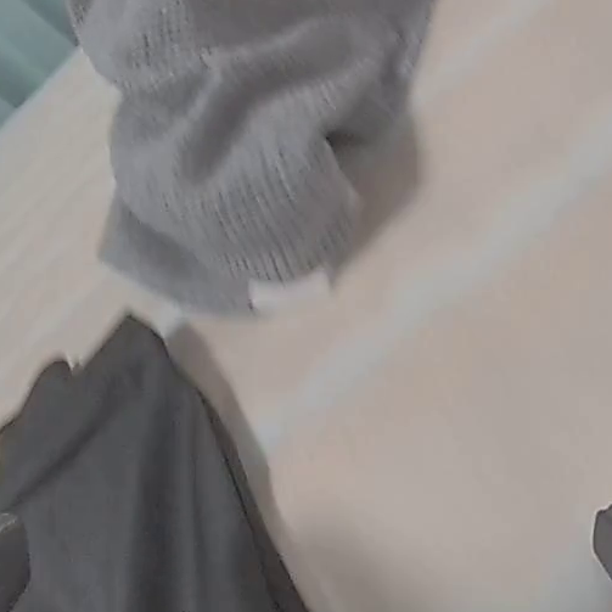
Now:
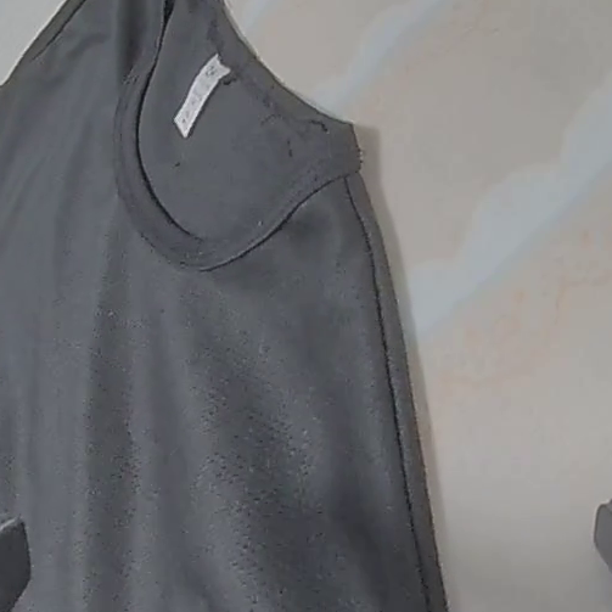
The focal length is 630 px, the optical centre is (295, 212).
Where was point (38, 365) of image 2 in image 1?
out of view
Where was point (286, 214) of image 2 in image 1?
out of view
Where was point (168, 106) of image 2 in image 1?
out of view
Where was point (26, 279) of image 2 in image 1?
out of view
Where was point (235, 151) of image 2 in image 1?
out of view
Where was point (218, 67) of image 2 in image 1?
out of view
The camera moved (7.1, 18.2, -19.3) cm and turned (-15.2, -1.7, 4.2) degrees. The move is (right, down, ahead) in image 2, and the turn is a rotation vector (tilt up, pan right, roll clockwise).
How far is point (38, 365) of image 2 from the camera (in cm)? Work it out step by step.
Same point in image 1: out of view, so can't triangulate
Depth by eye ≈ 24.2 cm
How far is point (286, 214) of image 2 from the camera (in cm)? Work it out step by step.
Same point in image 1: out of view, so can't triangulate
Depth by eye ≈ 17.2 cm
